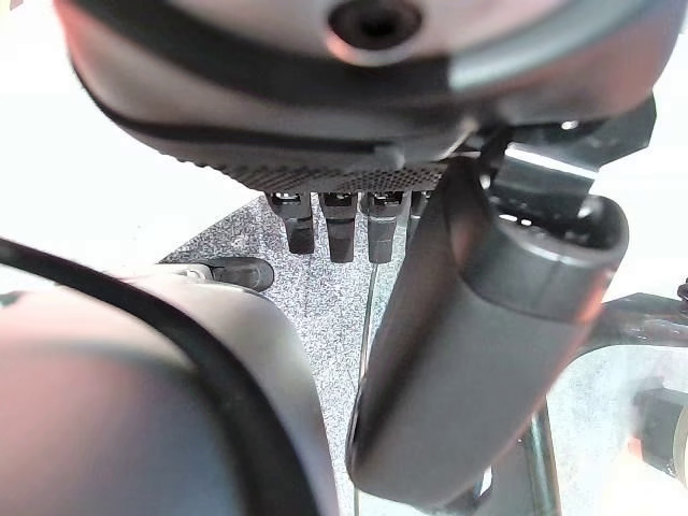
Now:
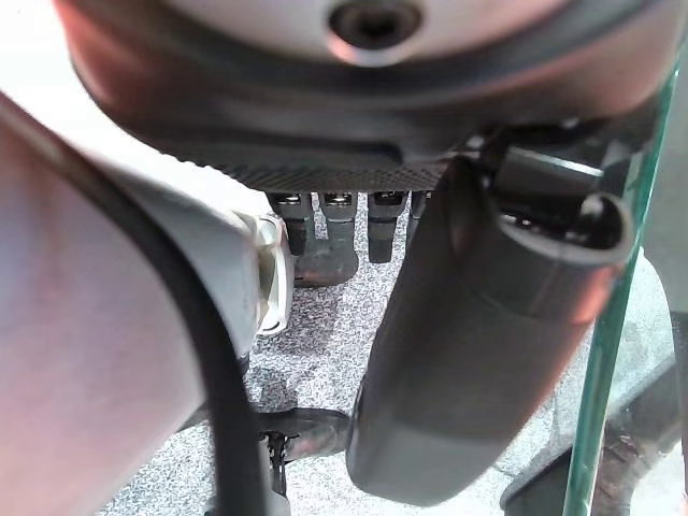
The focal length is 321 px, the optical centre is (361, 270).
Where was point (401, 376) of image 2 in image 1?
on the gripper
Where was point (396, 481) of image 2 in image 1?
on the gripper
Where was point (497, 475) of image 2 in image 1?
hidden
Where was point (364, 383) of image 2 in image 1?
on the gripper
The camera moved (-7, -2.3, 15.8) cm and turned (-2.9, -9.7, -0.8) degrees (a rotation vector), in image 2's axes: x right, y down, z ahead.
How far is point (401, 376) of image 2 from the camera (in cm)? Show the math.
Same point in image 1: it moves with the camera, so can't triangulate
Depth by eye ≈ 6.9 cm
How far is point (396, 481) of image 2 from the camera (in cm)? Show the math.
Same point in image 1: it moves with the camera, so can't triangulate
Depth by eye ≈ 8.6 cm
